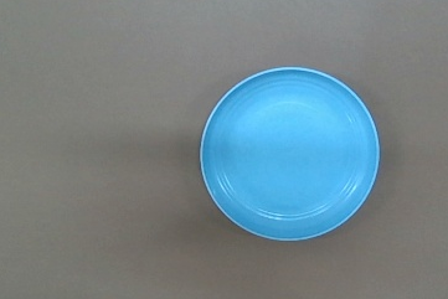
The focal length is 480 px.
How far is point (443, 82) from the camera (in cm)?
53.3
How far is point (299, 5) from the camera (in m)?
0.511
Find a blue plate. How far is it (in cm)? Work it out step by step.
Pixel: (288, 155)
Endpoints: (210, 193), (368, 114)
Size in the image = √((368 - 210)² + (193 - 114)²) = 177 px
Physical size ≈ 19.6 cm
Distance from the camera = focal length × physical size / size in the image = 480 × 19.6 / 177 = 53.2 cm
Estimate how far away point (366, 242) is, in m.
0.583
